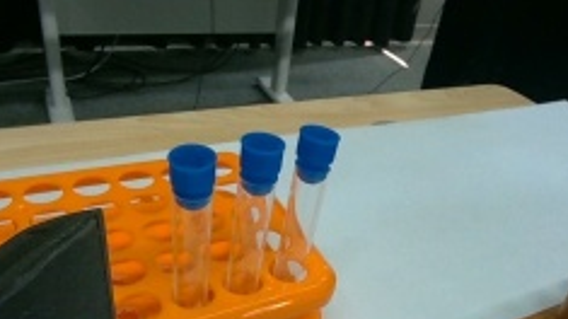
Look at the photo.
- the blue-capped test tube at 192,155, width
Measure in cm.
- The span of the blue-capped test tube at 192,155 from edge to edge is 1.4cm.
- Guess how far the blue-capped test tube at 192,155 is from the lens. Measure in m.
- From the lens, the blue-capped test tube at 192,155 is about 0.179m away.
